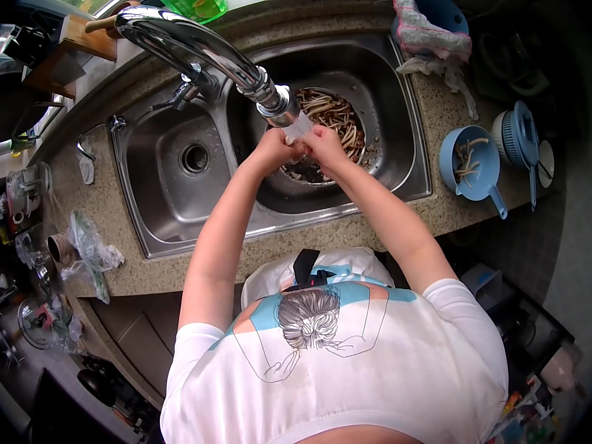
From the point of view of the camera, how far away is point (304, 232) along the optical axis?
19.69 inches

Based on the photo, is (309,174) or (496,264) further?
(496,264)

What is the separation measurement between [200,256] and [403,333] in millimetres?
280

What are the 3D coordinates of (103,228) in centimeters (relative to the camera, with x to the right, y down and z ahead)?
(-58.5, 2.3, 51.2)

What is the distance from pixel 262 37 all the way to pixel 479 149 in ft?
1.882

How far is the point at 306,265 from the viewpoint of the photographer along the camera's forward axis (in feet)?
1.264

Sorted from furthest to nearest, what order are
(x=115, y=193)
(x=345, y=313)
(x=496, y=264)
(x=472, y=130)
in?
(x=496, y=264) → (x=115, y=193) → (x=472, y=130) → (x=345, y=313)

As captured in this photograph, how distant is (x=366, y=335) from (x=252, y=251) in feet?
1.205

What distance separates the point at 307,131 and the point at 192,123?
0.391 m

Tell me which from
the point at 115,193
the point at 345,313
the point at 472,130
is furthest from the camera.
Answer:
the point at 115,193

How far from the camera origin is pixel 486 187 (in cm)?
40.3

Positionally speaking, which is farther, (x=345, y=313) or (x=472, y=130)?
(x=472, y=130)

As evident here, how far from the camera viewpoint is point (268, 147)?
1.228 feet

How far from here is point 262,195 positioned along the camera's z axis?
0.649m

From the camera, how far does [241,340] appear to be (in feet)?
0.651

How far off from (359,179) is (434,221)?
27.1 cm

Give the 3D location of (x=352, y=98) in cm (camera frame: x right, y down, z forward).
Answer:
(17.4, -37.3, 60.7)

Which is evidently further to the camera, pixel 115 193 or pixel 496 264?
pixel 496 264

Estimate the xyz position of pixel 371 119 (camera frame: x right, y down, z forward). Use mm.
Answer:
(227, -307, 612)

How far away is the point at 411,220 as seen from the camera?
0.342 m

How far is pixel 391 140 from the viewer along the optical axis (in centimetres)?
62.1

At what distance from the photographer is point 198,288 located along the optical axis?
0.291 meters

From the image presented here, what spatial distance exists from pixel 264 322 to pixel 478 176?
568mm
